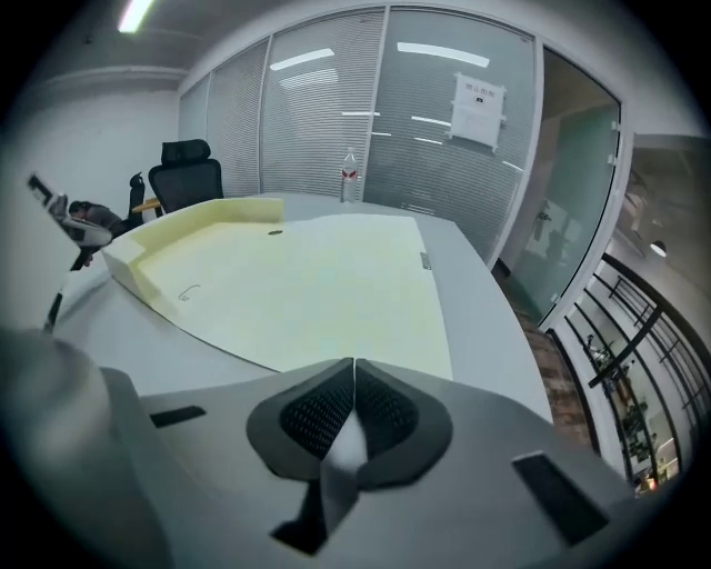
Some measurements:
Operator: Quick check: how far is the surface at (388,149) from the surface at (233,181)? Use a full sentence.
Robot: As the crow flies, the surface at (388,149) to the surface at (233,181) is 171.0 centimetres.
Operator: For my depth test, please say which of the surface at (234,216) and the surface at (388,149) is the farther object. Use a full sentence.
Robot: Of the surface at (234,216) and the surface at (388,149), the more remote from the camera is the surface at (388,149).
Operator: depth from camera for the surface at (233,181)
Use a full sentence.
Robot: The surface at (233,181) lies at roughly 148.7 centimetres from the camera.
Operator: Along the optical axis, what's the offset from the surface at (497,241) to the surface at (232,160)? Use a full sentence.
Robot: The difference in camera distance, the surface at (232,160) minus the surface at (497,241), is 35.2 centimetres.
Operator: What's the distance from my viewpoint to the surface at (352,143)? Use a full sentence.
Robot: Looking through the camera, the surface at (352,143) is about 101.0 centimetres away.
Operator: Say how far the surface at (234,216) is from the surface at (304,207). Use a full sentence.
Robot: The vector from the surface at (234,216) to the surface at (304,207) has a length of 26.4 centimetres.
